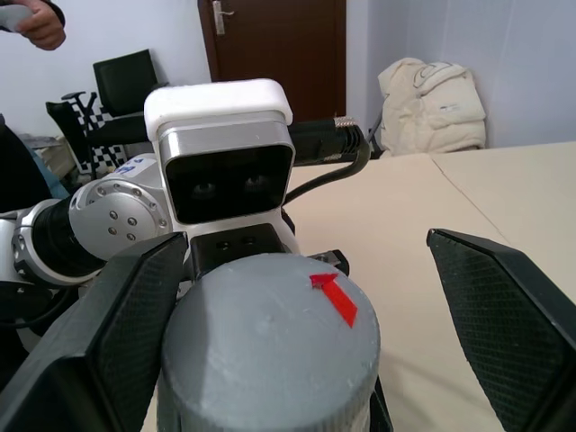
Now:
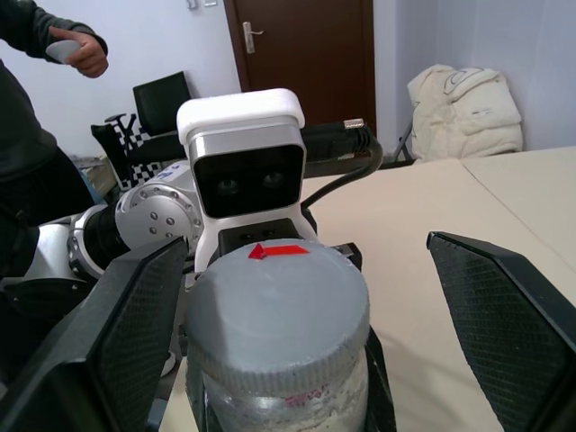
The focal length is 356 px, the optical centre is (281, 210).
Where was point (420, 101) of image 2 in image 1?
[390, 93]
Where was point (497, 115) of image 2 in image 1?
[463, 111]
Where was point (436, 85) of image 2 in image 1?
[406, 77]
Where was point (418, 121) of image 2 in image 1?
[388, 113]
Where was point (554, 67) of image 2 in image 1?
[518, 67]
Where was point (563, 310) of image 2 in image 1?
on the gripper
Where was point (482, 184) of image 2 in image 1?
[451, 179]
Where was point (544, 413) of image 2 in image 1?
on the gripper
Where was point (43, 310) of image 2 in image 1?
out of view
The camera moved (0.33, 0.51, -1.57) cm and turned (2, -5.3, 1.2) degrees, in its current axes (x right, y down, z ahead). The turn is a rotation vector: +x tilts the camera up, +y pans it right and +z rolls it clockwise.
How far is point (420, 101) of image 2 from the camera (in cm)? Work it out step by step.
Match in image 1: (390, 93)
Lens distortion: small
Corrected for the turn = (390, 93) rotated by (-2, 5.3, -1.2) degrees = (423, 100)
Shift in x = 423 − 420 = 3 px, too small to triangulate
Estimated depth ≈ 129.3 cm
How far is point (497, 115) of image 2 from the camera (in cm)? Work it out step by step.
Match in image 1: (463, 111)
Lens distortion: small
Corrected for the turn = (463, 111) rotated by (-2, 5.3, -1.2) degrees = (503, 115)
Shift in x = 503 − 497 = 6 px, too small to triangulate
Estimated depth ≈ 99.0 cm
